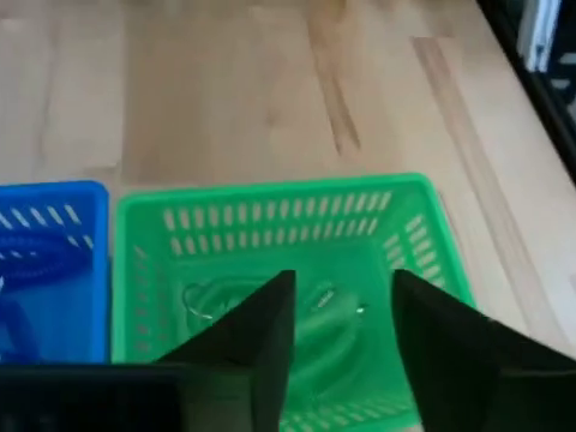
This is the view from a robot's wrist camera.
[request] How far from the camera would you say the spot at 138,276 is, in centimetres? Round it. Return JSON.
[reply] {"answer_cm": 17}
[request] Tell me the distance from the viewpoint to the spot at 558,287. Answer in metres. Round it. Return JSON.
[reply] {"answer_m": 0.25}
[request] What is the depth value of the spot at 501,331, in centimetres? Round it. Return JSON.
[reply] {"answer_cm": 7}
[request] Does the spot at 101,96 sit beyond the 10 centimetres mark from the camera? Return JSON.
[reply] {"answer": true}
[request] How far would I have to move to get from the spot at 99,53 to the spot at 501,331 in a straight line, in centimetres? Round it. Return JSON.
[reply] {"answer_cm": 31}
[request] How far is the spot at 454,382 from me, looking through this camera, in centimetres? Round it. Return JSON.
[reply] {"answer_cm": 7}
